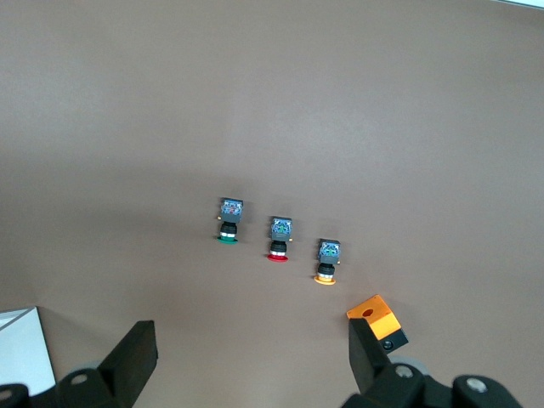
Measured point to point, the block at pixel (374, 319) and pixel (212, 256) are 30.5 centimetres apart.
The yellow button at pixel (325, 261) is at a depth of 58.5 centimetres.
The range from the camera to the block at pixel (374, 319) is 55.7 centimetres.
The depth of pixel (167, 363) is 64.3 centimetres.
